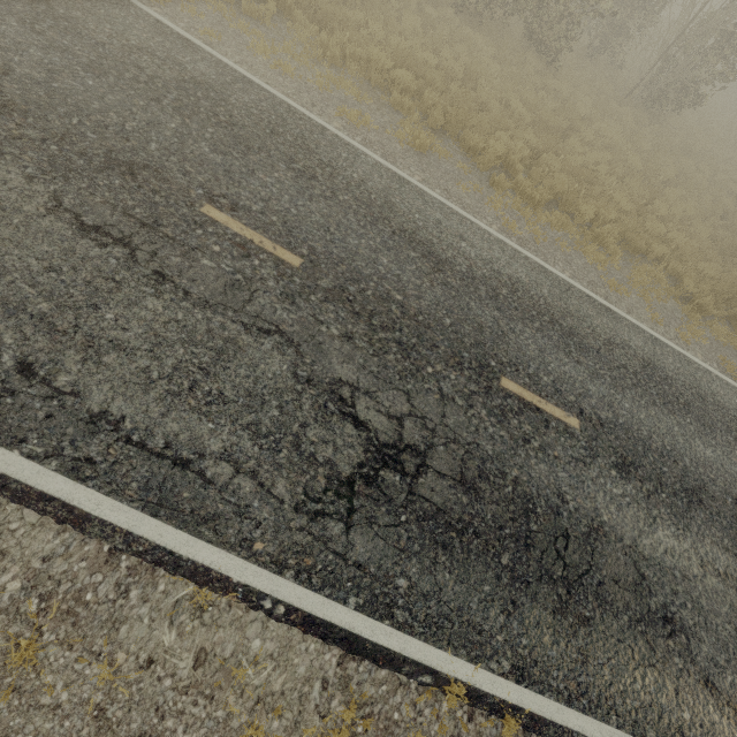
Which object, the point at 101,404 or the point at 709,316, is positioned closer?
the point at 101,404

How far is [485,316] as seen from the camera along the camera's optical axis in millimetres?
6242

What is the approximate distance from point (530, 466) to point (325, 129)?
704cm

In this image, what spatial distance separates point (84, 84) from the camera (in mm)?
5289

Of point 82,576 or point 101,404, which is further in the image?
point 101,404

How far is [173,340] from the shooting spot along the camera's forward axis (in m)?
4.15

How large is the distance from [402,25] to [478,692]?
48.5ft

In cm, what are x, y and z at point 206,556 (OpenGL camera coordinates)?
(-152, -176, -345)

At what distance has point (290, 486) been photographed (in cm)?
395

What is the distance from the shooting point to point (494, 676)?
153 inches

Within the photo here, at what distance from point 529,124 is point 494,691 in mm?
13823

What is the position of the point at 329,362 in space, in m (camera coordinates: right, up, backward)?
(-0.50, 0.08, -4.73)

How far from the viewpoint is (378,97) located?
8.80 m

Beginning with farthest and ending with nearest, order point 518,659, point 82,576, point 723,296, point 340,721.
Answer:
point 723,296 → point 518,659 → point 340,721 → point 82,576

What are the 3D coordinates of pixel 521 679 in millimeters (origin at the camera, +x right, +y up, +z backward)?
(1644, -3356, -3971)

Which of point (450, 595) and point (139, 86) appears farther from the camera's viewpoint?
point (139, 86)

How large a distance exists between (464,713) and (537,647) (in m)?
1.08

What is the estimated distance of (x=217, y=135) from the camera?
583cm

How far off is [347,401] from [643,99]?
2184 cm

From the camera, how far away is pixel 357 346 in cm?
500

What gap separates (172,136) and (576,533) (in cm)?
806

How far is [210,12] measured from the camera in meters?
7.80

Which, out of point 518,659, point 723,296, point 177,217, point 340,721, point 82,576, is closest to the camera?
point 82,576
